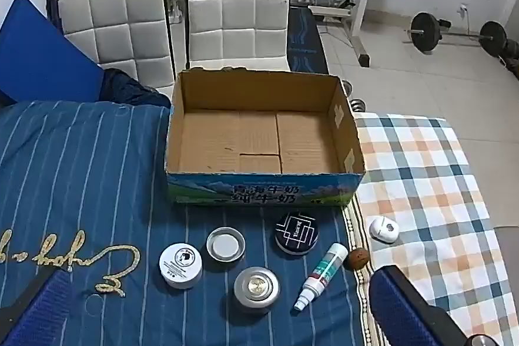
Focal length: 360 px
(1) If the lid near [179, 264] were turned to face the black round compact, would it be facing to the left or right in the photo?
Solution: right
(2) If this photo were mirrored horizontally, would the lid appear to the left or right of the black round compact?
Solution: right
